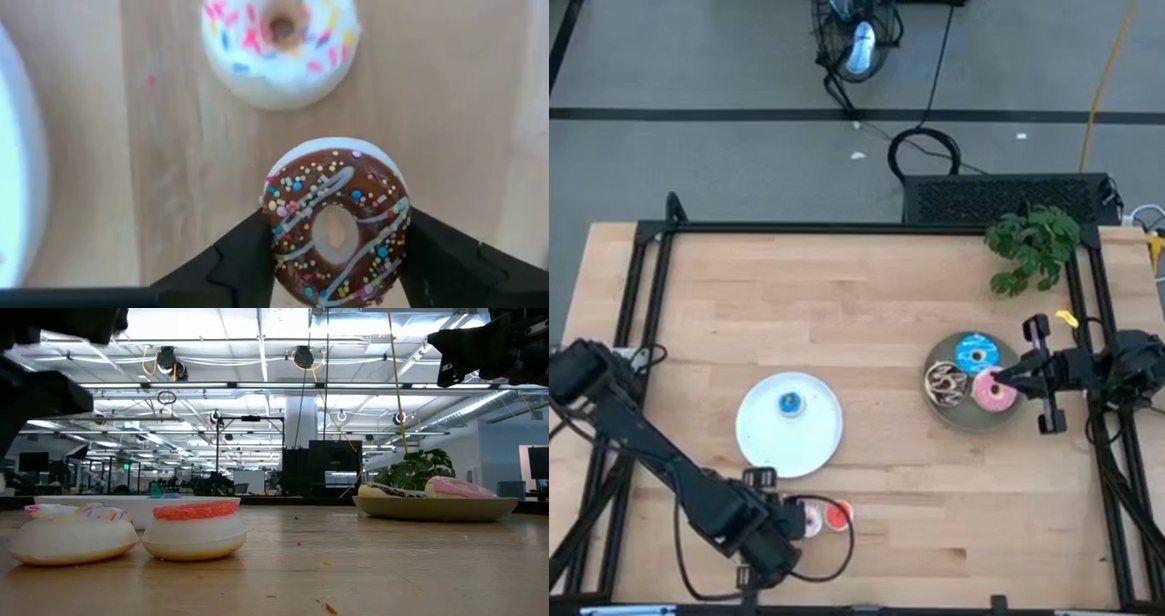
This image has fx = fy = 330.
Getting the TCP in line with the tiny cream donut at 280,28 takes 16mm left and 57mm up.
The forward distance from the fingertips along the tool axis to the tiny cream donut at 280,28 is 10mm.
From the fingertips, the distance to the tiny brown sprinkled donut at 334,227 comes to 23mm.
